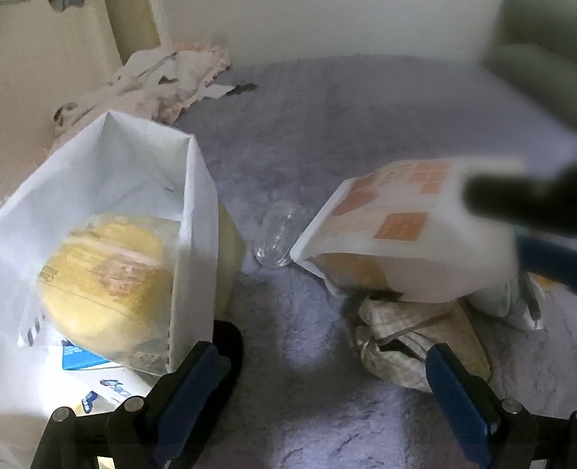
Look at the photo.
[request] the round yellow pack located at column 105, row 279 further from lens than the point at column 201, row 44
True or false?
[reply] false
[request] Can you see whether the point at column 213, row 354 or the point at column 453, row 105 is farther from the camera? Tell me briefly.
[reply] I think the point at column 453, row 105.
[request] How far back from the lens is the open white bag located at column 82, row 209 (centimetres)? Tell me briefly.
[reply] Looks like 21.8cm.
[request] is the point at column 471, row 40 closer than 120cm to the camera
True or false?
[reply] true
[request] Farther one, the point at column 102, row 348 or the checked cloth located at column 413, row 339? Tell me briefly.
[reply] The checked cloth located at column 413, row 339 is deeper.
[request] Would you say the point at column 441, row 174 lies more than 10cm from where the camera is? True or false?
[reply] true
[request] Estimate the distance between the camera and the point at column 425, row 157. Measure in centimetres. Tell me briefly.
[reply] That's 35.8cm.
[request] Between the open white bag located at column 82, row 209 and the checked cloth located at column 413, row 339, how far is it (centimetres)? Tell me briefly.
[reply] 29.2cm or so.
